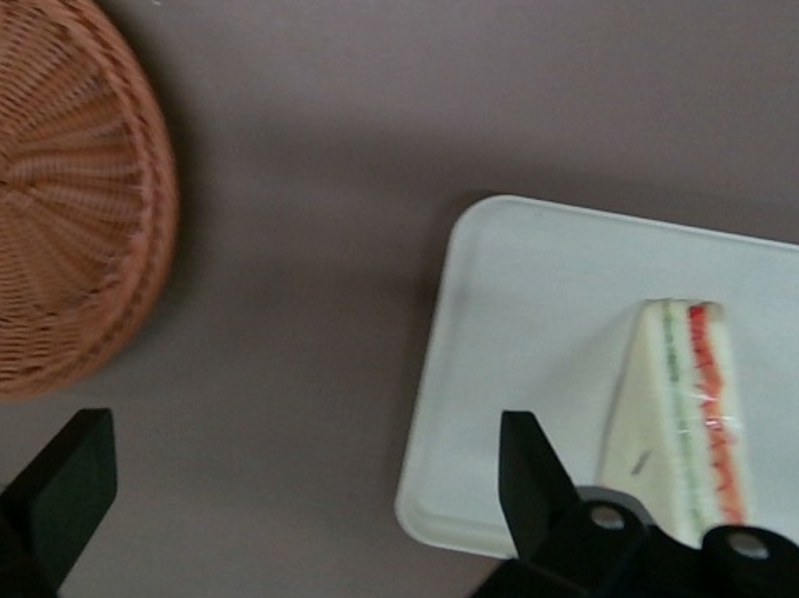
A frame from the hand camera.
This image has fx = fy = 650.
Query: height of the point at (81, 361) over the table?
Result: Its height is 57 mm.
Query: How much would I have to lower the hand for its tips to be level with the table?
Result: The tips are 264 mm up.
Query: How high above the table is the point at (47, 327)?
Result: Its height is 23 mm.
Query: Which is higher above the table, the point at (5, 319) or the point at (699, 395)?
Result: It's the point at (699, 395).
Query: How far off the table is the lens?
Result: It's 408 mm up.
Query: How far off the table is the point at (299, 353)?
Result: It's 0 mm up.
